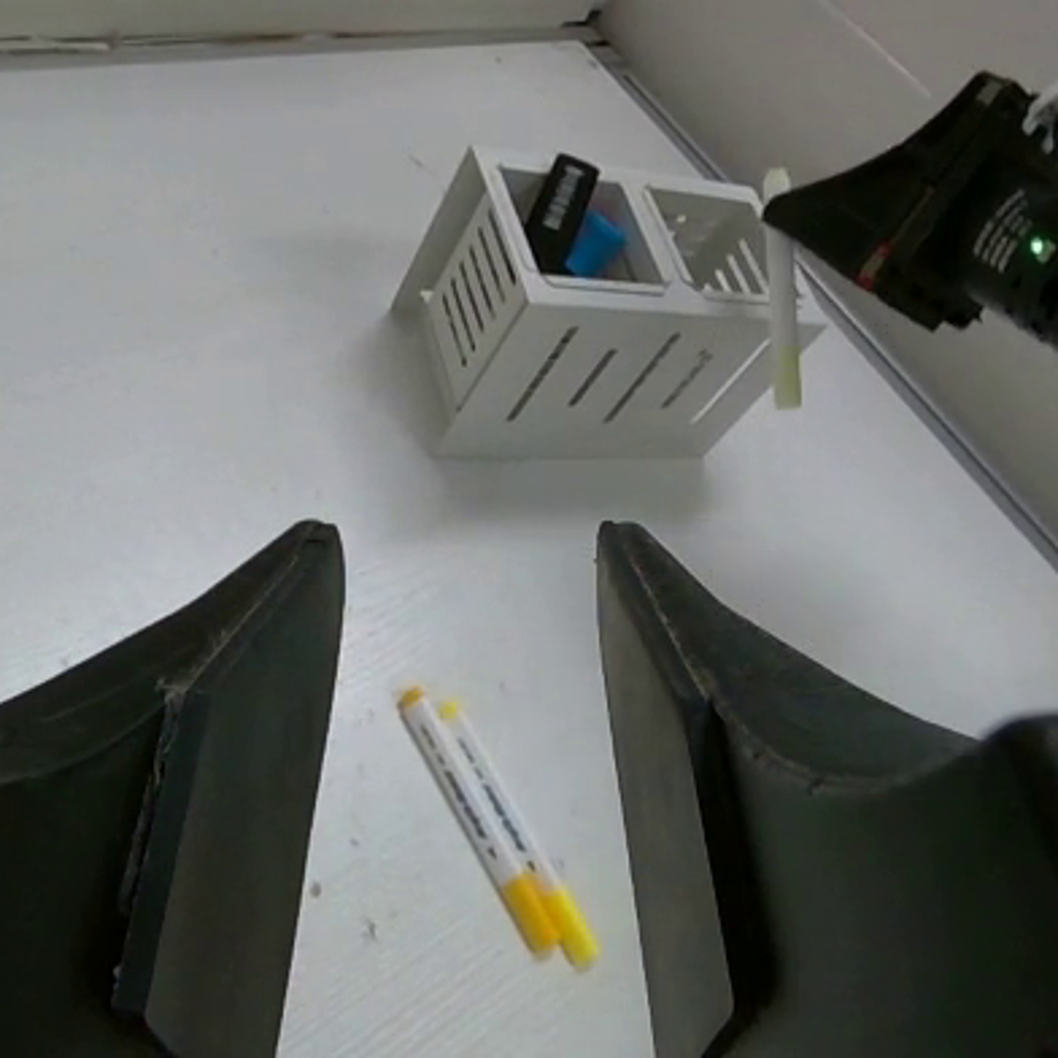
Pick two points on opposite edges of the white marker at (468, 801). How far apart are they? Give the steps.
True size: about 12.1 cm
Opposite edges: (408, 694), (550, 948)
Size in the image = sqrt((550 - 408)^2 + (948 - 694)^2) = 291 px
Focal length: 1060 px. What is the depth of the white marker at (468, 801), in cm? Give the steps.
Depth = focal length * true size / size in the image = 1060 * 12.1 / 291 = 44.1 cm
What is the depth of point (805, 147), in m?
0.869
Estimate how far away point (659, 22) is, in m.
0.939
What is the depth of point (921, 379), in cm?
84.3
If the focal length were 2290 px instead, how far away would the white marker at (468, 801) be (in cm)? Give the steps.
Depth = focal length * true size / size in the image = 2290 * 12.1 / 291 = 95.2 cm
